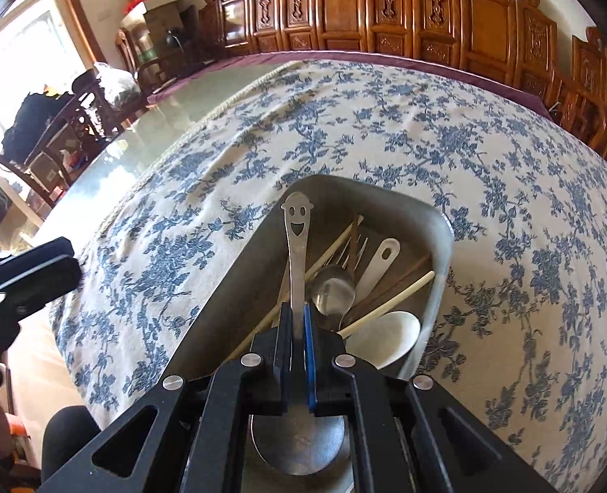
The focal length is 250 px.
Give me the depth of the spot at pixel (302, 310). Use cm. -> About 11.9cm from the camera.
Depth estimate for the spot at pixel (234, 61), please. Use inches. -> 44.6in or so.
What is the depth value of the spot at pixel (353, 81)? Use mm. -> That's 412mm.
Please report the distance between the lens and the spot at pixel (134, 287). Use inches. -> Around 8.7in.
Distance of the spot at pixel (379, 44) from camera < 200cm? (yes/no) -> Yes
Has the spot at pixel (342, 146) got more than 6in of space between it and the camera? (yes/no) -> Yes
